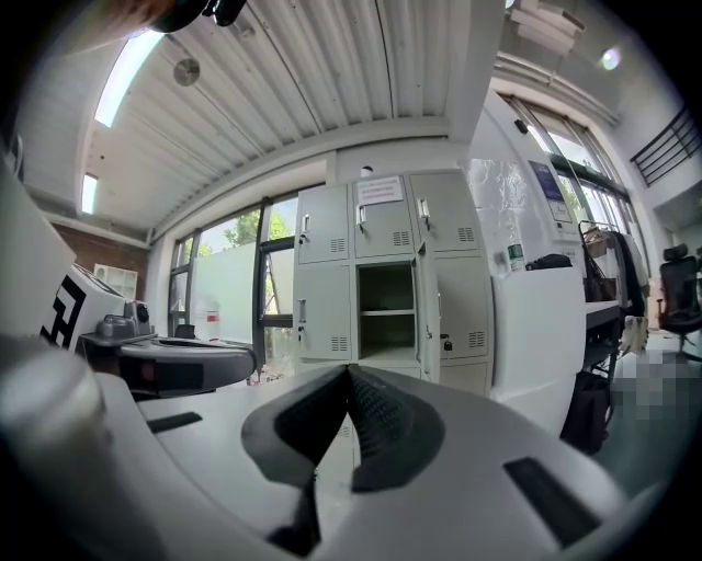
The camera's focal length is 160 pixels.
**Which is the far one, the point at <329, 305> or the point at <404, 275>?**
point at <404, 275>

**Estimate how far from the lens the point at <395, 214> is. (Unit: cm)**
71.6

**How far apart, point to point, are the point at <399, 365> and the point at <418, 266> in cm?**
40.2

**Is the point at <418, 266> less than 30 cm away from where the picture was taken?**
no

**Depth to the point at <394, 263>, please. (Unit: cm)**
70.6

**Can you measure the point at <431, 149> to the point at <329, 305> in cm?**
162.1

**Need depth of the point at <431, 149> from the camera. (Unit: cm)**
117.7

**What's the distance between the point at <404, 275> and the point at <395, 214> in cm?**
43.5

